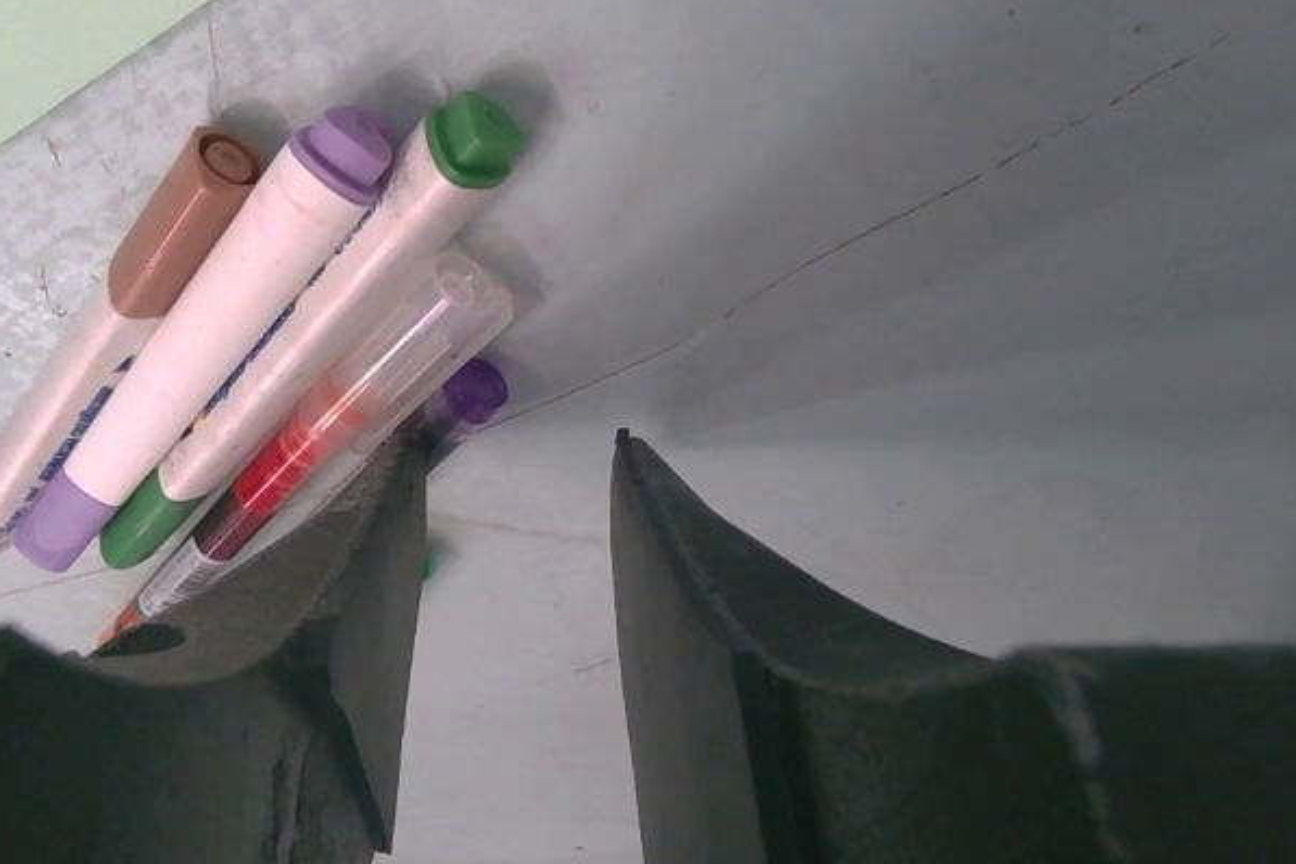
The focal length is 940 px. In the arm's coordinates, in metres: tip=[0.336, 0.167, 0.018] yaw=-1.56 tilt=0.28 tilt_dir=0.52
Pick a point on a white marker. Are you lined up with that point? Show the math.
White marker: at (318, 189)
Spot straight below the gripper: (523, 416)
Gap right in the image: about -0.024 m
Gap up in the image: about 0.047 m
Image right, in the arm's axes = (cos(yaw), sin(yaw)) = (cos(-1.56), sin(-1.56)) = (0.011, -1.000)
Image up, in the arm's axes = (-sin(yaw), cos(yaw)) = (1.000, 0.011)
Move = gap right * image right + gap up * image up = -0.024 * (0.011, -1.000) + 0.047 * (1.000, 0.011) = (0.047, 0.025) m
Target = tip + move = (0.336, 0.167) + (0.047, 0.025) = (0.383, 0.192) m
Length of the move = sqrt(0.047^2 + 0.025^2) = 0.053 m
Lined up (within 0.02 m)? 0.053 >= 0.02, so no
